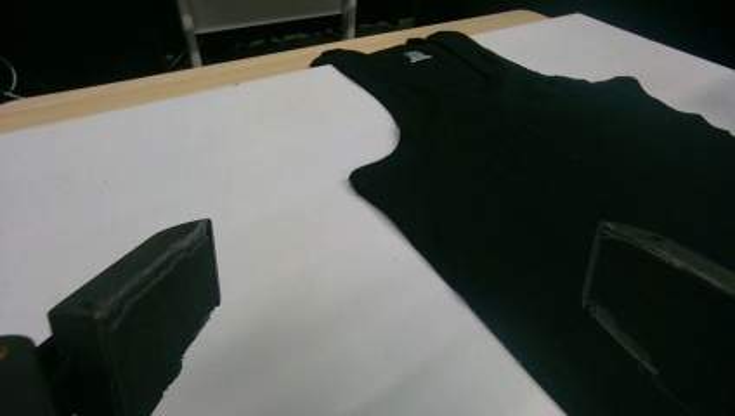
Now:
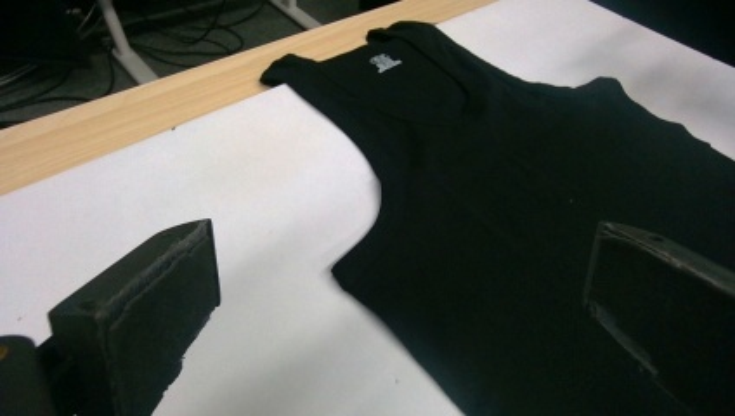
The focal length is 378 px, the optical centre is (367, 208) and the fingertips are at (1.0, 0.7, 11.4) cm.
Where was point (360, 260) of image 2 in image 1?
[373, 173]
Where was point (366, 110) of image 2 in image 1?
[396, 83]
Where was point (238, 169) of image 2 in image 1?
[283, 112]
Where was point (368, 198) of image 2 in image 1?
[388, 138]
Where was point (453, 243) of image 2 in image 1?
[459, 173]
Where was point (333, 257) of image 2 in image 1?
[351, 170]
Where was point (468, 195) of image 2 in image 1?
[478, 143]
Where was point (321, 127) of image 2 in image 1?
[356, 92]
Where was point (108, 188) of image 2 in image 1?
[181, 115]
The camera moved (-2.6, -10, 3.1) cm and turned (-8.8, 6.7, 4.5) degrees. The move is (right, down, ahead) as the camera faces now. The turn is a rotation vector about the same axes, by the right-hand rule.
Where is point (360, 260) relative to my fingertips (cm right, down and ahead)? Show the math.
Same point in image 1: (373, 173)
Lens distortion: small
Corrected for the turn = (373, 173) rotated by (8.8, -6.7, -4.5) degrees = (323, 114)
Parallax in y = 114 - 260 = -146 px
Pixels from centre = 114 - 208 = -94 px
Depth = (focal length * move down - pixels from centre * move ahead) / parallax = (378 * (-10) - (-94) * 3.1) / (-146) = (-3780 - (-291.4)) / (-146) = -3488.6 / (-146) = 23.9 cm
Right of the camera = (x - centre x) * depth / focal length = (360 - 367) * 23.9 / 378 = -0.4 cm
Down from the camera = (y - centre y) * depth / focal length = (260 - 208) * 23.9 / 378 = 3.3 cm
Offset = (right, down, depth) - fingertips = (-0.4, 3.3, 23.9) - (1.0, 0.7, 11.4) = (-1.4, 2.6, 12.5) cm
Is that point where the fingertips would close? no
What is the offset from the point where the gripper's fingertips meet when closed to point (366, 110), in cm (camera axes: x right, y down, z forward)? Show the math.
Same point in image 1: (396, 83)
Lens distortion: small
Corrected for the turn = (396, 83) rotated by (8.8, -6.7, -4.5) degrees = (339, 14)
Parallax in y = 14 - 110 = -96 px
Pixels from centre = 14 - 208 = -194 px
Depth = (focal length * move down - pixels from centre * move ahead) / parallax = (378 * (-10) - (-194) * 3.1) / (-96) = (-3780 - (-601.4)) / (-96) = -3178.6 / (-96) = 33.1 cm
Right of the camera = (x - centre x) * depth / focal length = (366 - 367) * 33.1 / 378 = -0.1 cm
Down from the camera = (y - centre y) * depth / focal length = (110 - 208) * 33.1 / 378 = -8.6 cm
Offset = (right, down, depth) - fingertips = (-0.1, -8.6, 33.1) - (1.0, 0.7, 11.4) = (-1.1, -9.3, 21.7) cm
Is that point where the fingertips would close? no
